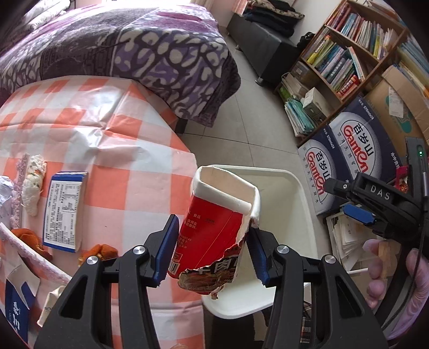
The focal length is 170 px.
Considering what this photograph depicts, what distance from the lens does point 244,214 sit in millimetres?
101

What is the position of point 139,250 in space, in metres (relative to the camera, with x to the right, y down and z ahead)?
(-0.037, 0.037, 0.073)

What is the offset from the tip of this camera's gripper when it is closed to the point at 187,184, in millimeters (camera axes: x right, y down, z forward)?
(-32, -25, 95)

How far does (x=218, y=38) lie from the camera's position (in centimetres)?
33.8

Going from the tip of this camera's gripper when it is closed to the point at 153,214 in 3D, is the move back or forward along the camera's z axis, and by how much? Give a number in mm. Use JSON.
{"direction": "forward", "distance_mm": 60}

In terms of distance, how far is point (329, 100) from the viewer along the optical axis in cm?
72.2

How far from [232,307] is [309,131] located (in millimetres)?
830

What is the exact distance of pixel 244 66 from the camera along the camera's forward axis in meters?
1.101

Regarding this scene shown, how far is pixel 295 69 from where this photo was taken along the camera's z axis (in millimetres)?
768

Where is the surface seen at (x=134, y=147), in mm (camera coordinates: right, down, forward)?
(-112, -44, 217)

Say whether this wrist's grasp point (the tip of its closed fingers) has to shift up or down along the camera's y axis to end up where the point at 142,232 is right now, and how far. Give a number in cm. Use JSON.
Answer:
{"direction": "down", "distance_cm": 3.0}

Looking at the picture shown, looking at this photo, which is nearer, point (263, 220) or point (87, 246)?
point (87, 246)

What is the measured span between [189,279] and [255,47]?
1419mm

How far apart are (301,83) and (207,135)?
0.708 meters

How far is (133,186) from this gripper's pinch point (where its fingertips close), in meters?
0.122

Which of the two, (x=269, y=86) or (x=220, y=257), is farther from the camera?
(x=269, y=86)

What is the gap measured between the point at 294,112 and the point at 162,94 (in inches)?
28.29

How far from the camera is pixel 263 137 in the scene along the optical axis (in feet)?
2.445

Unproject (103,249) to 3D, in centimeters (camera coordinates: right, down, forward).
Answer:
(-11.6, 7.7, 13.9)

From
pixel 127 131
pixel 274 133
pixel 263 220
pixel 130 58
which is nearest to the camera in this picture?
pixel 127 131

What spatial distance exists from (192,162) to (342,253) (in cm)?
76.6

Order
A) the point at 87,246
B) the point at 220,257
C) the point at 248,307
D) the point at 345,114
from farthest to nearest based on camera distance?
the point at 345,114 > the point at 248,307 > the point at 87,246 > the point at 220,257

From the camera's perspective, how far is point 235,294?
245 millimetres

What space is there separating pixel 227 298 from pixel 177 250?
0.200 metres

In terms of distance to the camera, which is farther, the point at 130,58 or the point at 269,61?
the point at 269,61

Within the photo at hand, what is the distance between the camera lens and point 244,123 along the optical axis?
743 millimetres

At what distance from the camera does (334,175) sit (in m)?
0.567
